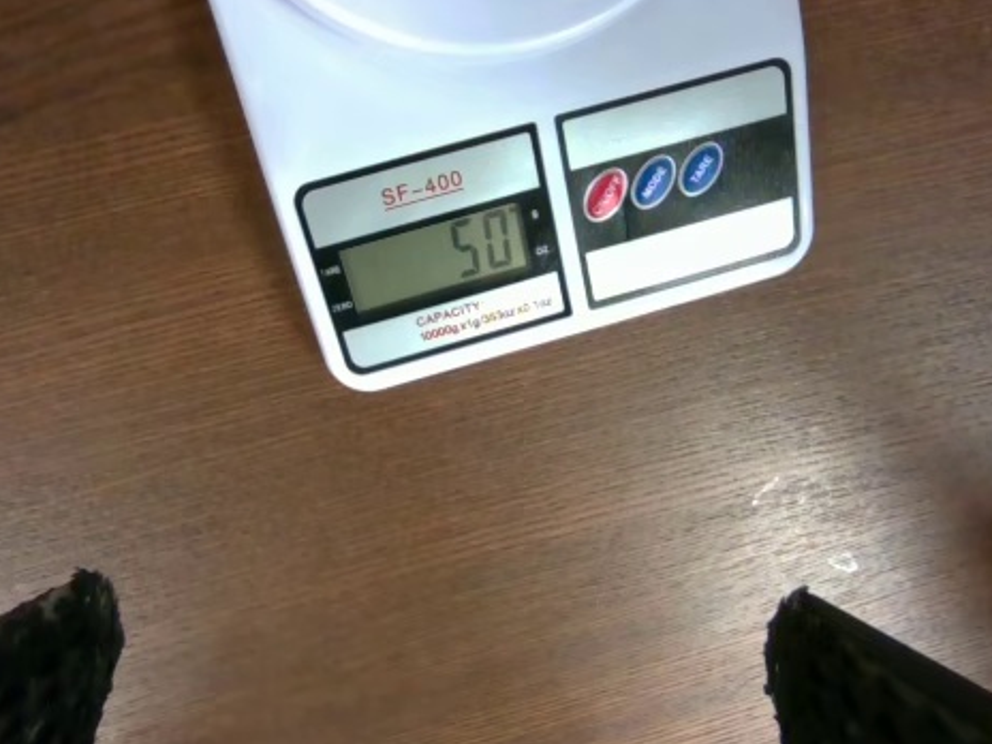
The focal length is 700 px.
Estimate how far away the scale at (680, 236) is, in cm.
20.1
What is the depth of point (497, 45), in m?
0.179
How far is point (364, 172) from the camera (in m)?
0.186
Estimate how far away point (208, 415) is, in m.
0.218
